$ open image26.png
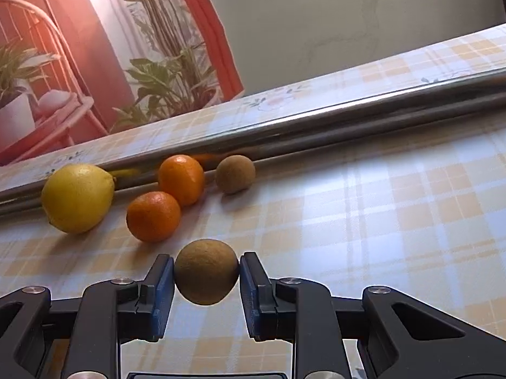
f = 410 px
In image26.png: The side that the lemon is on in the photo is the left.
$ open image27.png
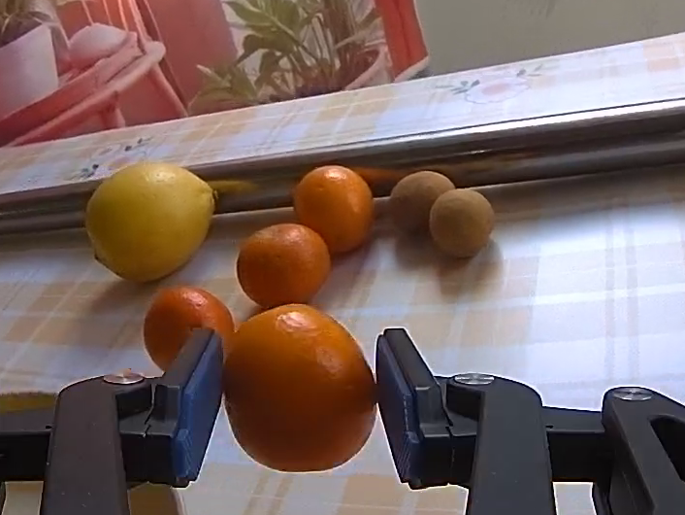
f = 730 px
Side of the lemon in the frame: left.
